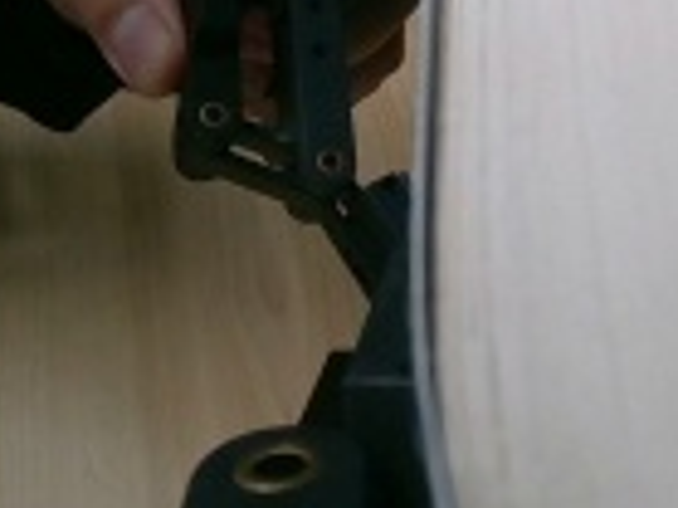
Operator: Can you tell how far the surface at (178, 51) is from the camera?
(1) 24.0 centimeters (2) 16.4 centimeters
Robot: 1
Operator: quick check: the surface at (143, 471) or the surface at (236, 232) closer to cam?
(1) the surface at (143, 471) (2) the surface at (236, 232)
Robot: 1
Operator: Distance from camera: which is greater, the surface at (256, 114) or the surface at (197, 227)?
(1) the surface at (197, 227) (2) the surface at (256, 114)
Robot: 1
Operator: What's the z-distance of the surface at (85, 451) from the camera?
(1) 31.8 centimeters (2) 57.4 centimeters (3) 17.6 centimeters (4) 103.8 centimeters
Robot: 1
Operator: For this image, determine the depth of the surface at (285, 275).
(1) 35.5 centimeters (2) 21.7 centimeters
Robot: 1
